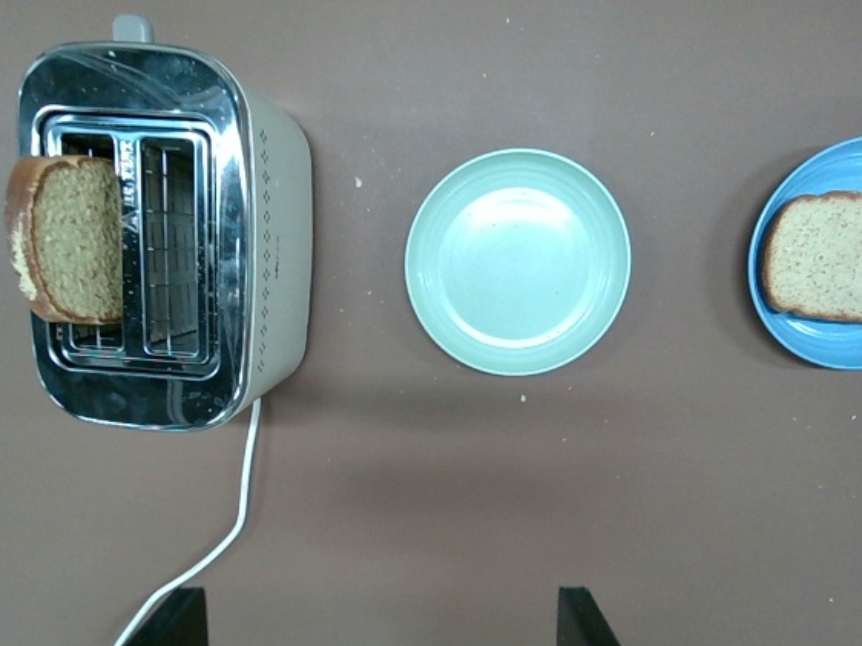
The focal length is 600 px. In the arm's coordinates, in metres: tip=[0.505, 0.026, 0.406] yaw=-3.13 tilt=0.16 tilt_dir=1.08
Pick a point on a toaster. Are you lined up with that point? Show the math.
Toaster: pixel (210, 161)
Going straight down, the gripper lands at: (444, 344)
Error right in the picture ≈ -0.138 m
Error up in the picture ≈ 0.147 m
Picture right, in the arm's axes = (cos(yaw), sin(yaw)) = (cos(-3.13), sin(-3.13)) = (-1.000, -0.012)
Picture up, in the arm's axes = (-sin(yaw), cos(yaw)) = (0.012, -1.000)
Move = error right · picture right + error up · picture up = -0.138 · (-1.000, -0.012) + 0.147 · (0.012, -1.000) = (0.140, -0.145) m
Target = tip + move = (0.505, 0.026) + (0.140, -0.145) = (0.645, -0.119) m
Length of the move = √(0.140² + (-0.145)²) = 0.202 m
Lined up (within 0.02 m)? 0.202 ≥ 0.02, so no
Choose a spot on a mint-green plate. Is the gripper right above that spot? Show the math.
Mint-green plate: pixel (517, 267)
Going straight down, the gripper lands at: (444, 344)
Error right in the picture ≈ 0.067 m
Error up in the picture ≈ 0.068 m
Picture right, in the arm's axes = (cos(yaw), sin(yaw)) = (cos(-3.13), sin(-3.13)) = (-1.000, -0.012)
Picture up, in the arm's axes = (-sin(yaw), cos(yaw)) = (0.012, -1.000)
Move = error right · picture right + error up · picture up = 0.067 · (-1.000, -0.012) + 0.068 · (0.012, -1.000) = (-0.066, -0.069) m
Target = tip + move = (0.505, 0.026) + (-0.066, -0.069) = (0.439, -0.043) m
Length of the move = √((-0.066)² + (-0.069)²) = 0.095 m
Lined up (within 0.02 m)? 0.095 ≥ 0.02, so no
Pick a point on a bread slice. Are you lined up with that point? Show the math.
Bread slice: pixel (60, 198)
Going straight down, the gripper lands at: (444, 344)
Error right in the picture ≈ -0.223 m
Error up in the picture ≈ 0.125 m
Picture right, in the arm's axes = (cos(yaw), sin(yaw)) = (cos(-3.13), sin(-3.13)) = (-1.000, -0.012)
Picture up, in the arm's axes = (-sin(yaw), cos(yaw)) = (0.012, -1.000)
Move = error right · picture right + error up · picture up = -0.223 · (-1.000, -0.012) + 0.125 · (0.012, -1.000) = (0.225, -0.122) m
Target = tip + move = (0.505, 0.026) + (0.225, -0.122) = (0.730, -0.096) m
Length of the move = √(0.225² + (-0.122)²) = 0.256 m
Lined up (within 0.02 m)? 0.256 ≥ 0.02, so no
